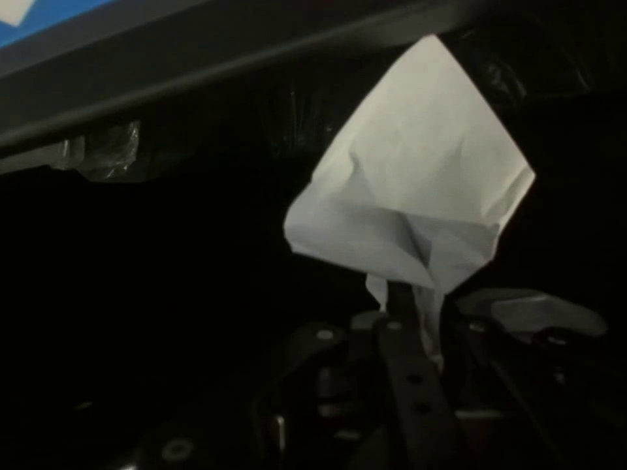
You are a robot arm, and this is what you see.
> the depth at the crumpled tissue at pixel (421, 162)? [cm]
14.4
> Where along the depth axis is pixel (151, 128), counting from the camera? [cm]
34.7
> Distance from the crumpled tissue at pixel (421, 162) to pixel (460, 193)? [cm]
1.5
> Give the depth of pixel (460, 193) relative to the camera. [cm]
14.5
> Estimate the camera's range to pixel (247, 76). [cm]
11.4
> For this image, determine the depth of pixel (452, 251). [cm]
14.5
